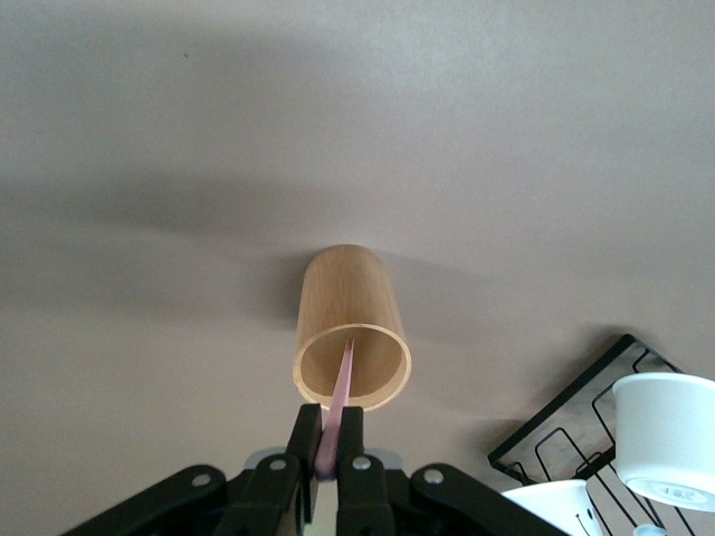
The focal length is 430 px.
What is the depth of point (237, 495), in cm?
11.0
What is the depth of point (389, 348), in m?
0.338
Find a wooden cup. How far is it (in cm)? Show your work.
Pixel: (349, 302)
Edges: (299, 321), (403, 331)
Size in pixels = sqrt((403 - 299)^2 + (331 - 321)^2) = 104 px
Actual size: about 7.6 cm
Distance = focal length * actual size / size in pixels = 430 * 7.6 / 104 = 31.4 cm
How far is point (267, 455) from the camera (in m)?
0.129
